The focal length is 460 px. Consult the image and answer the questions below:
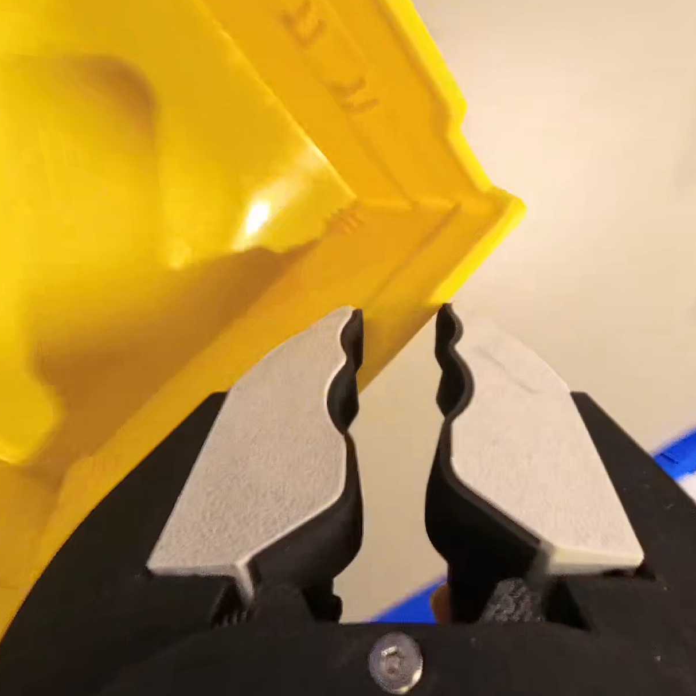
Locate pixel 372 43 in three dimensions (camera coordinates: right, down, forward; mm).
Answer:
(7, -85, 128)

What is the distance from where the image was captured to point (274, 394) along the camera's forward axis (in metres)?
0.096

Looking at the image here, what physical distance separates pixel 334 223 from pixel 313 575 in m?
0.169

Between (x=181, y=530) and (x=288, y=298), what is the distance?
0.135m

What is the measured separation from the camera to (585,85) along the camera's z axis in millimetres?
234

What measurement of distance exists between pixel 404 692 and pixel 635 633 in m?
0.029

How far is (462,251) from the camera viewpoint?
13.8 centimetres

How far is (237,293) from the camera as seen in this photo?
0.705 feet

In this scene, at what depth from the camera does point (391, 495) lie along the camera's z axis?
0.281 m

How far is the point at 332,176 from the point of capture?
0.210m

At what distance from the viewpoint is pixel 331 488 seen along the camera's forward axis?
0.075 metres

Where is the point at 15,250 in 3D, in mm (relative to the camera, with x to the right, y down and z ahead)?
(-122, -37, 188)

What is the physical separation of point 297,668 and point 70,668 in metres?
0.027

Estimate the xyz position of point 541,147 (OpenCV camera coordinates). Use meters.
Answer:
(0.106, -0.110, 0.239)

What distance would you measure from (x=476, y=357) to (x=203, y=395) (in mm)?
121

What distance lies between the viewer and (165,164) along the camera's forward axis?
19.3cm

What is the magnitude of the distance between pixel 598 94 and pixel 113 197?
247 mm

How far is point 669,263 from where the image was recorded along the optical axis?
292 millimetres
